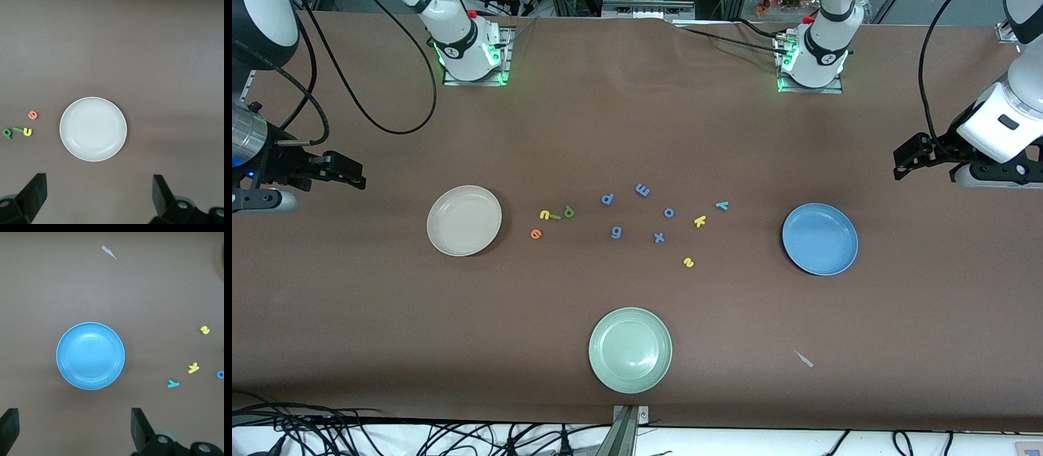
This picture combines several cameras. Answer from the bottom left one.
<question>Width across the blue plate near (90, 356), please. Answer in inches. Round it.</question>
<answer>8 in</answer>
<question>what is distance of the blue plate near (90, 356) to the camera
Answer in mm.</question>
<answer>565 mm</answer>
